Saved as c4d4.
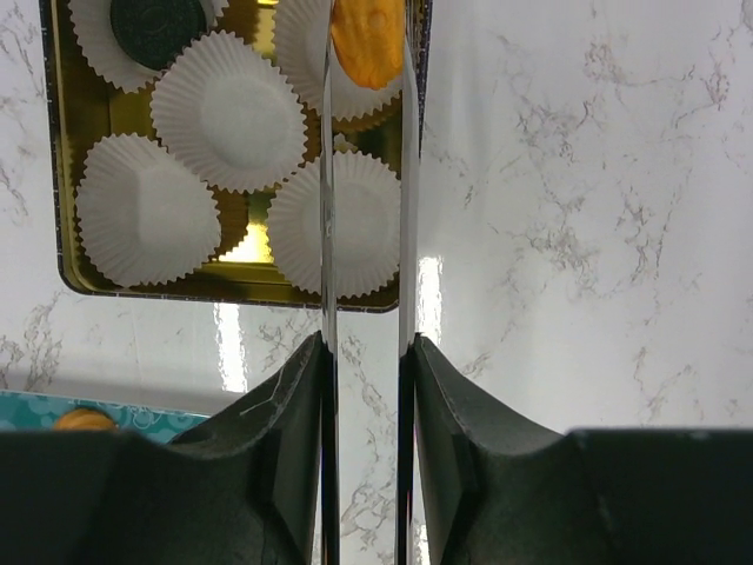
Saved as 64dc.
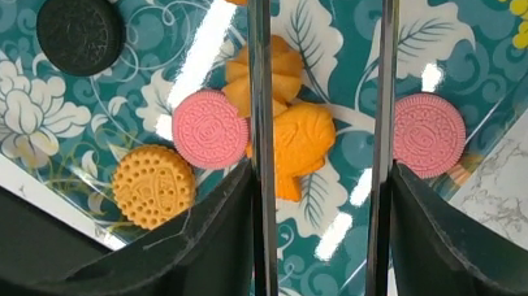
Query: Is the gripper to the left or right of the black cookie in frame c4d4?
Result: Right.
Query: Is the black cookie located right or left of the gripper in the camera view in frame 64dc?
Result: Left.
